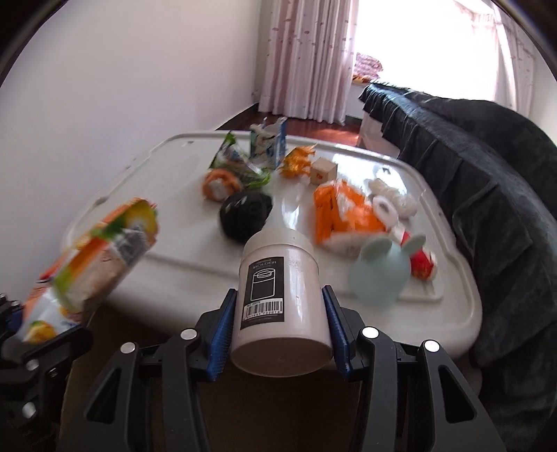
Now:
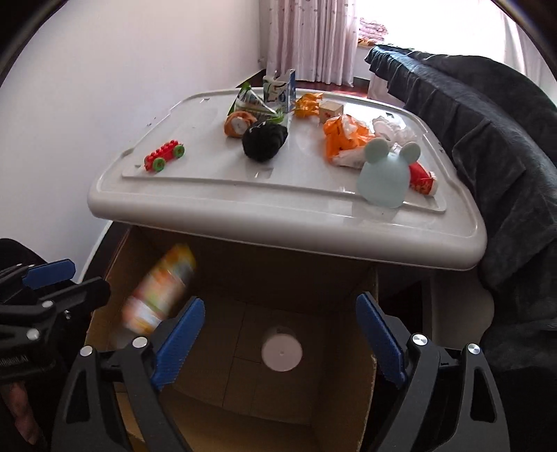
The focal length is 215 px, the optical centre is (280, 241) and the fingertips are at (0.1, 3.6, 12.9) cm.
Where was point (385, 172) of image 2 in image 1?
[382, 272]
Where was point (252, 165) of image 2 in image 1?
[231, 245]
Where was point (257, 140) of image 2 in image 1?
[234, 223]
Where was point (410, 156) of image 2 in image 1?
[413, 247]
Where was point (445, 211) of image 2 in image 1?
[442, 297]
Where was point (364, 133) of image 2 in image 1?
[359, 203]
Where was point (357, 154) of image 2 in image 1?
[351, 240]
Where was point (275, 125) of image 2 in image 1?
[257, 202]
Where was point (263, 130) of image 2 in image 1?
[242, 210]
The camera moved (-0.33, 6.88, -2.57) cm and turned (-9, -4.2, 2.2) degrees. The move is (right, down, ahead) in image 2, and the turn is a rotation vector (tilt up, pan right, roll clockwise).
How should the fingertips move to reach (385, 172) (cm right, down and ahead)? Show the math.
In image 1: (382, 272)
Lens distortion: too large to triangulate
Estimated depth ≈ 19.7 cm
Right of the camera ≈ 10.9 cm
Down from the camera ≈ -7.2 cm
Offset = (right, down, depth) − fingertips = (10.9, -7.2, 19.7) − (0.1, 3.6, 12.9) = (10.8, -10.8, 6.8) cm
Between the fingers? no
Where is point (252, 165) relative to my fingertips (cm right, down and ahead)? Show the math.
In image 1: (231, 245)
Lens distortion: too large to triangulate
Estimated depth ≈ 26.5 cm
Right of the camera ≈ -3.7 cm
Down from the camera ≈ -10.0 cm
Offset = (right, down, depth) − fingertips = (-3.7, -10.0, 26.5) − (0.1, 3.6, 12.9) = (-3.8, -13.6, 13.6) cm
Between the fingers? no
